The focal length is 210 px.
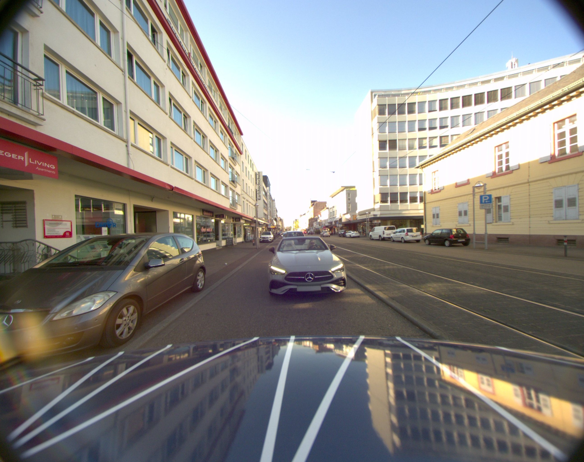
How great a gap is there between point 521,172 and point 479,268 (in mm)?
12618

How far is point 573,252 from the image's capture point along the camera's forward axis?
36.2 feet

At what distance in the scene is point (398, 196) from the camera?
37266mm

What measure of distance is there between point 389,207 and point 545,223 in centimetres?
2447

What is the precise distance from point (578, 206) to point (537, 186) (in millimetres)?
2502

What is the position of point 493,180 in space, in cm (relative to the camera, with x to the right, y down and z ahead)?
(1605, -421, 1643)

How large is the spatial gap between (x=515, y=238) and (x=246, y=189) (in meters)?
30.5

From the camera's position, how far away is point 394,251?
46.9 ft

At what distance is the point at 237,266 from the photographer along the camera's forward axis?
1006 cm

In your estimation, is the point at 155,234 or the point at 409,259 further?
the point at 155,234

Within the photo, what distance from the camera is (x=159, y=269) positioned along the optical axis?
3.87 meters

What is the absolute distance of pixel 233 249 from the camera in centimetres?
1916

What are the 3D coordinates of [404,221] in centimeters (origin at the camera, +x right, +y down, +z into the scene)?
(2369, -255, 4378)

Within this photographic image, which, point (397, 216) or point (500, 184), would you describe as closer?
point (500, 184)

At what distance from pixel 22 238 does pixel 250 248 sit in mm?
16010

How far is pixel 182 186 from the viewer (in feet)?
41.8

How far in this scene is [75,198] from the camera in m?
6.27

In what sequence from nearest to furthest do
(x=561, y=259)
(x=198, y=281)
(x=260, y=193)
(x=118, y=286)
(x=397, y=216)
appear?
(x=118, y=286), (x=198, y=281), (x=561, y=259), (x=397, y=216), (x=260, y=193)

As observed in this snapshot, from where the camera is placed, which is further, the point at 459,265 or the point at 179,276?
the point at 459,265

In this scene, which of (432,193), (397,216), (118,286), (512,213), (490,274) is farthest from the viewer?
(397,216)

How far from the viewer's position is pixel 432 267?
822 centimetres

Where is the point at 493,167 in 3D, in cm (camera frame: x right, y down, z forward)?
(1601, -523, 1643)

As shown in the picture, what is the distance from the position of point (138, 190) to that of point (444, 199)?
25.8 metres
